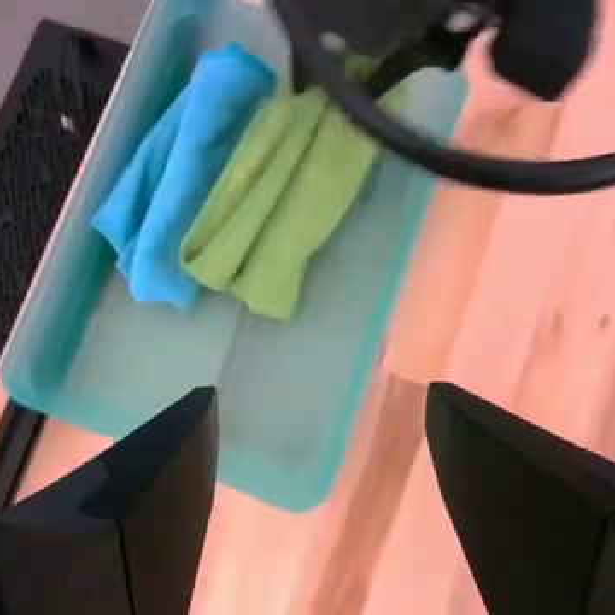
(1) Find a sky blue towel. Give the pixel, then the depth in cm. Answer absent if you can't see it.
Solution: (171, 180), 30.7 cm
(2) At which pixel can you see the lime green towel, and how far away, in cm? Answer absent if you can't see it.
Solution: (281, 204), 31.5 cm
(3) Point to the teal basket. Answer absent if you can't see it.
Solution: (289, 402)
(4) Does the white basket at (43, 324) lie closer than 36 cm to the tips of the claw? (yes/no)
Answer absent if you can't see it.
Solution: absent
